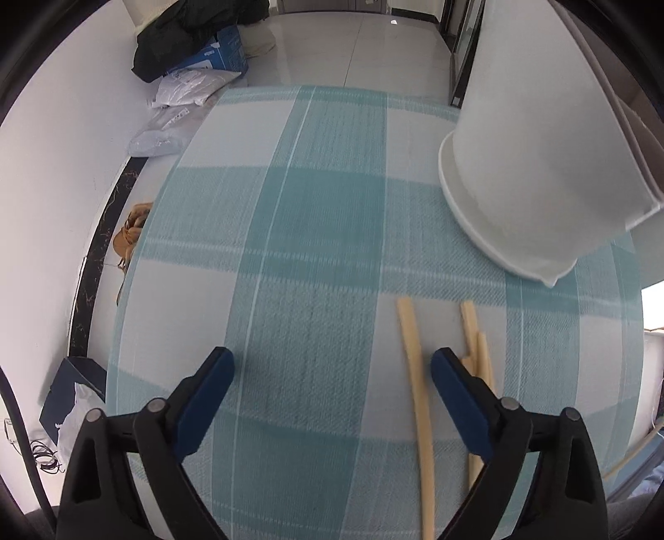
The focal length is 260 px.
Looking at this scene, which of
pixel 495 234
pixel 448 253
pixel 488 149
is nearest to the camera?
pixel 488 149

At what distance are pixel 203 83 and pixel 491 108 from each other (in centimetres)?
97.3

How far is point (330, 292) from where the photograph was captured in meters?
0.124

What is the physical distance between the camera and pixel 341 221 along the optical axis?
0.440ft

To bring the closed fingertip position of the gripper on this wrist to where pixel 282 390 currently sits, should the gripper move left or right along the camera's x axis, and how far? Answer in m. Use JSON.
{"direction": "left", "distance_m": 0.023}

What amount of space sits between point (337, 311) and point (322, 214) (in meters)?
0.053

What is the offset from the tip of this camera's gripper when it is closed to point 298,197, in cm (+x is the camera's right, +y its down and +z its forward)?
(-1.9, -8.4, 0.8)

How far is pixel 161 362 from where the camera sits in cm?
11.4

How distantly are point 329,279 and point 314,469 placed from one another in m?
0.096

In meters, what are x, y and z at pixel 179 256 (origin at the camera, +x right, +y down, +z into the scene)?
(-0.089, -0.016, 0.130)

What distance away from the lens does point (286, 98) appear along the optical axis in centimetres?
16.6

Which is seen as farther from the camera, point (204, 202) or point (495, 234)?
point (204, 202)

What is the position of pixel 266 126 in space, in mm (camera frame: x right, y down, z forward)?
(-48, -114, 157)

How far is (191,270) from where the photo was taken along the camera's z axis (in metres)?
0.128

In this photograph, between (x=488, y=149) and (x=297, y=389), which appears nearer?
(x=488, y=149)

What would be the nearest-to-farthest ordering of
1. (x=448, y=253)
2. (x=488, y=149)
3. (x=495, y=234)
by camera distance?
(x=488, y=149)
(x=495, y=234)
(x=448, y=253)

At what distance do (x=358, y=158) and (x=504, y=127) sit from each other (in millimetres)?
96

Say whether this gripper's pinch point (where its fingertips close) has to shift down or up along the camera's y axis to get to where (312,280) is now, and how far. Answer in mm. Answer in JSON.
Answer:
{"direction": "up", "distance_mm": 36}

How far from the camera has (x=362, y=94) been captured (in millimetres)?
166

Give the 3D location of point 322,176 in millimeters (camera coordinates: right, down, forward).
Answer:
(-6, -63, 142)

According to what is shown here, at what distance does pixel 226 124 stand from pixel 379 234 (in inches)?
5.81

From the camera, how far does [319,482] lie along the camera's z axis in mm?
98

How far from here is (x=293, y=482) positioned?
9.8cm

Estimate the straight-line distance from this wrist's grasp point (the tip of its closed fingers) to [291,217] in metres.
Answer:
0.074

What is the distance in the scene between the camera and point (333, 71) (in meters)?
0.799

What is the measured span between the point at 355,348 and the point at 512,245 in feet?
0.303
